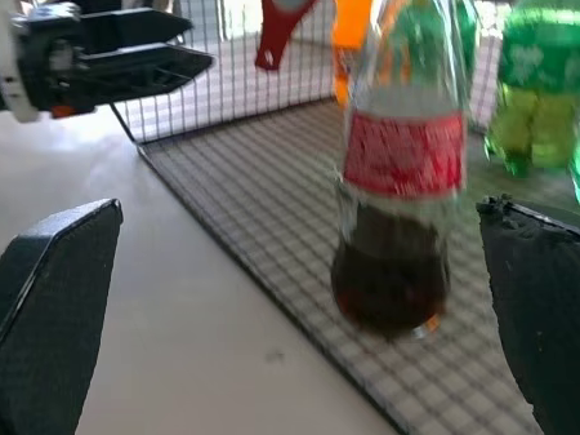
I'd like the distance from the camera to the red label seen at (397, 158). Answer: 20.3 centimeters, roughly.
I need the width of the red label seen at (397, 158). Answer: It's about 3.1 centimeters across.
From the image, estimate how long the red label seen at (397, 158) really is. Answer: Around 4.6 centimeters long.
